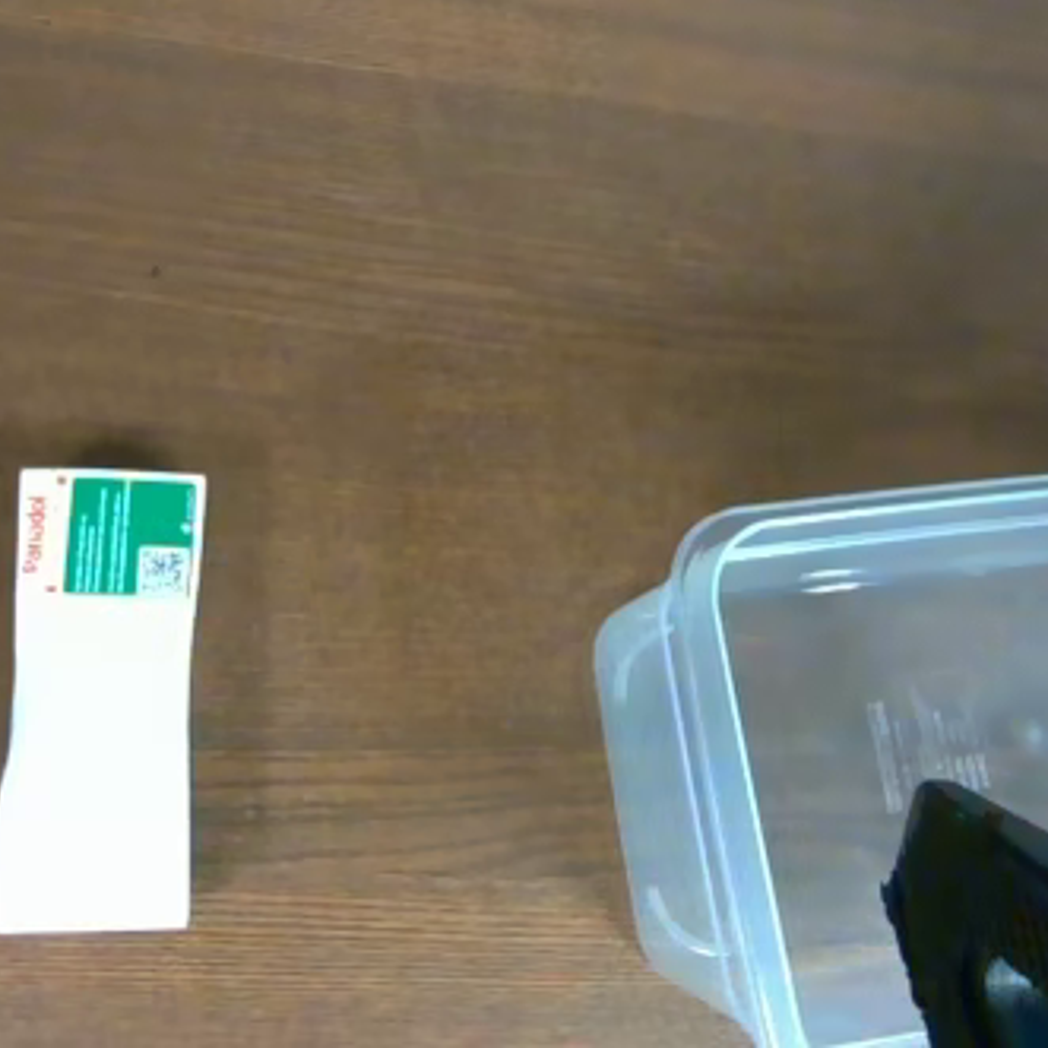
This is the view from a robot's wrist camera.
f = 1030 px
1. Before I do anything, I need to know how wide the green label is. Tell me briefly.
Probably around 3.2 cm.
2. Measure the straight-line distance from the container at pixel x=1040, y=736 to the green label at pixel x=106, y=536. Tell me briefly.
I'd say 31.0 cm.
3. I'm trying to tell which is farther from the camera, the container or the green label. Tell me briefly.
My answer is the container.
